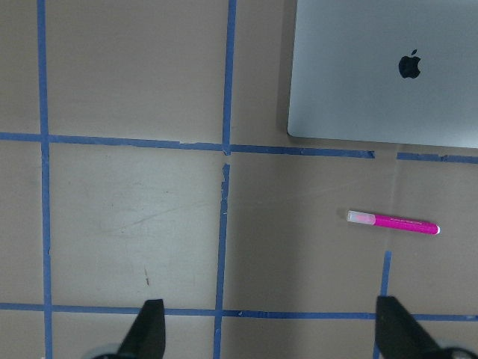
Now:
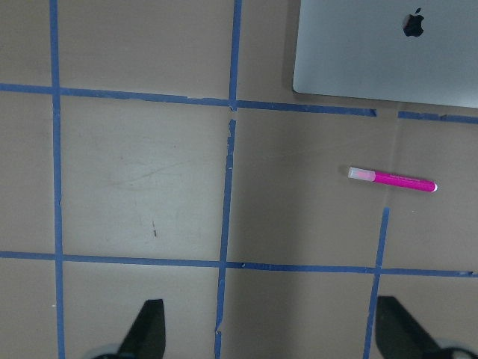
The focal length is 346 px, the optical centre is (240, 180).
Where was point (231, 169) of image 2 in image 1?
[225, 214]
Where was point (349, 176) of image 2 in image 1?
[349, 219]
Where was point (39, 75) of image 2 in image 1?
[28, 123]
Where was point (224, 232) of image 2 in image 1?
[219, 279]
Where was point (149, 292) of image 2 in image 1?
hidden
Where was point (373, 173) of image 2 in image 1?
[372, 216]
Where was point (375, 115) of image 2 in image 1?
[373, 157]
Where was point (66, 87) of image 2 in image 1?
[55, 134]
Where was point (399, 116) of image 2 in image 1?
[398, 157]
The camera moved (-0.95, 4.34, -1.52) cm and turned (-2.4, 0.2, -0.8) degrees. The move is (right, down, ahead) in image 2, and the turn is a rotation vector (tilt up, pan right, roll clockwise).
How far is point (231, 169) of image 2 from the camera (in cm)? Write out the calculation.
Match in image 1: (225, 214)
Lens distortion: small
Without the rotation = (225, 214) rotated by (2.4, -0.2, 0.8) degrees = (223, 199)
Shift in y = 199 - 169 = 30 px
Pixels from centre = 199 - 180 = 19 px
Depth = (focal length × move down - pixels from centre × move ahead) / shift = (346 × 4.34 - 19 × (-1.52)) / 30 = (1501.64 - (-28.88)) / 30 = 1530.52 / 30 = 51.0 cm
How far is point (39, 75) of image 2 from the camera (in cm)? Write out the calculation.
Match in image 1: (28, 123)
Lens distortion: small
Without the rotation = (28, 123) rotated by (2.4, -0.2, 0.8) degrees = (26, 105)
Shift in y = 105 - 75 = 30 px
Pixels from centre = 105 - 180 = -75 px
Depth = (focal length × move down - pixels from centre × move ahead) / shift = (346 × 4.34 - (-75) × (-1.52)) / 30 = (1501.64 - 114) / 30 = 1387.64 / 30 = 46.3 cm
